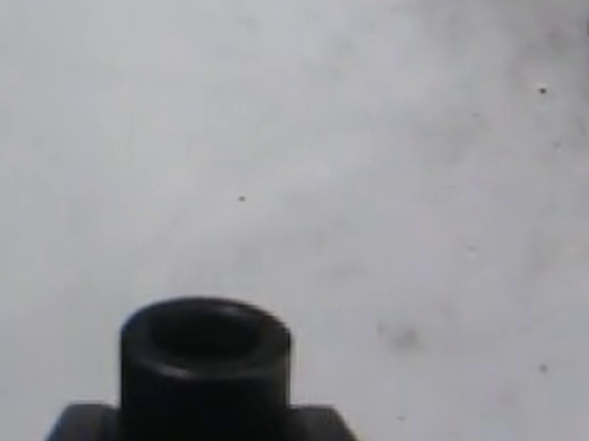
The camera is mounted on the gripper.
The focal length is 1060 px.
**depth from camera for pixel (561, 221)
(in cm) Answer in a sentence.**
The camera sees pixel (561, 221) at a depth of 30.2 cm.

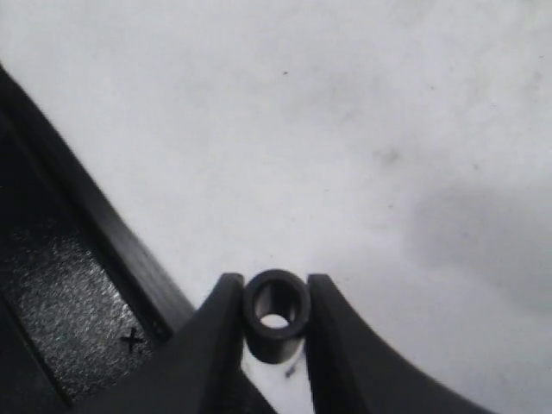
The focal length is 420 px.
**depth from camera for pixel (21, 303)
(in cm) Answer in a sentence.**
The camera sees pixel (21, 303) at a depth of 24.2 cm.

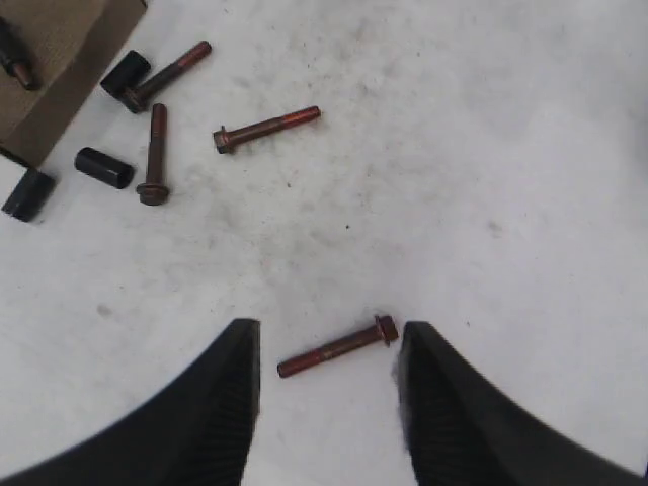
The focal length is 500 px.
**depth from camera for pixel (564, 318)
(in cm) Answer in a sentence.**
The camera sees pixel (564, 318) at a depth of 29.8 cm.

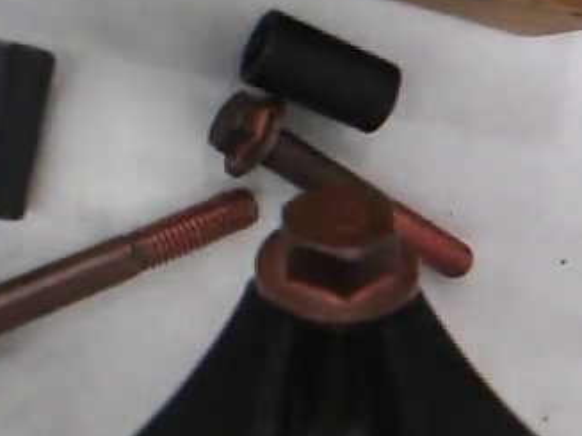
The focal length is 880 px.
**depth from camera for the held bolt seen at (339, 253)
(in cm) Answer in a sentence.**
The camera sees the held bolt seen at (339, 253) at a depth of 10.1 cm.

